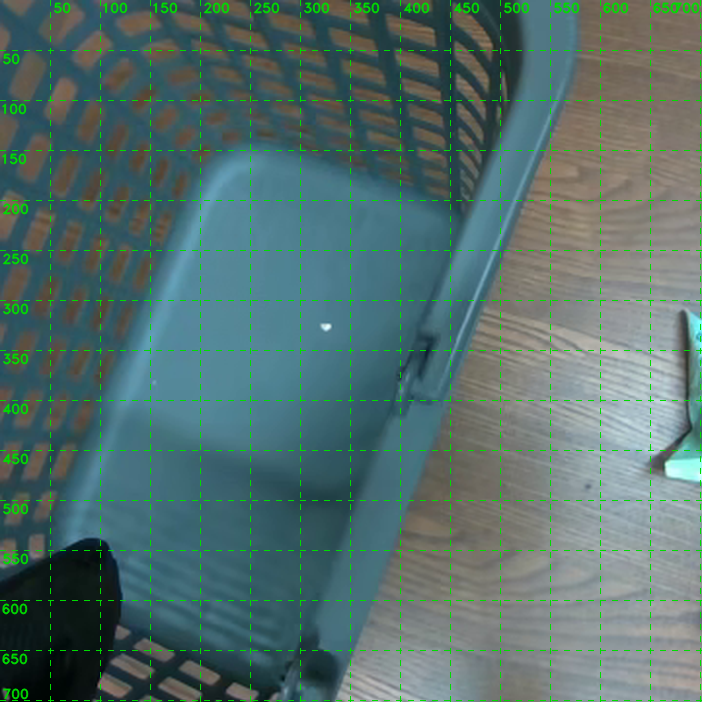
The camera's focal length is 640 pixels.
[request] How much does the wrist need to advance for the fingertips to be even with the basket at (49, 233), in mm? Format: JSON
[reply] {"value_mm": 297}
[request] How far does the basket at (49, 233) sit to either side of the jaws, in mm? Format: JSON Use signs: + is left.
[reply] {"left_mm": 235}
